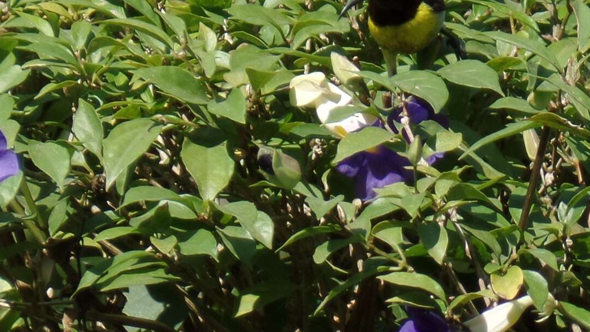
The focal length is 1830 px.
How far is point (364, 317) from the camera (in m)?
0.802
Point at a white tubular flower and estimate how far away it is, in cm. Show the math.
Position in the image: (328, 104)
Edges: (292, 79), (368, 126)
Apparent span = √((368 - 292)² + (126 - 79)²) = 89 px
Actual span ≈ 3.8 cm
Distance = focal length × actual span / apparent span = 1830 × 3.8 / 89 = 78.1 cm
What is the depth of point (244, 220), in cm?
73.5
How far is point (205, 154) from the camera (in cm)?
75.1
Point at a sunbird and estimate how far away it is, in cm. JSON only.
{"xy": [401, 11], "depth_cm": 79.5}
